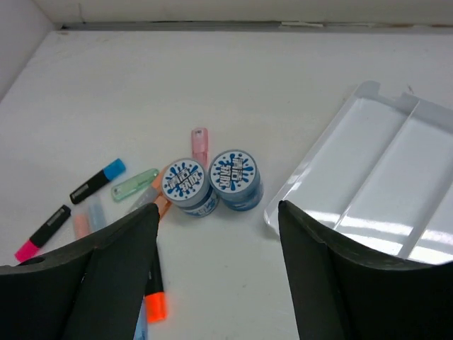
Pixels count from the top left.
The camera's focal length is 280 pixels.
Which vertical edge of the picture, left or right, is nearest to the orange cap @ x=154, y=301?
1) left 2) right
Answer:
1) left
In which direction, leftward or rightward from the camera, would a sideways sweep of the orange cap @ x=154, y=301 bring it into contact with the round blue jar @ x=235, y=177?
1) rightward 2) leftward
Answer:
1) rightward
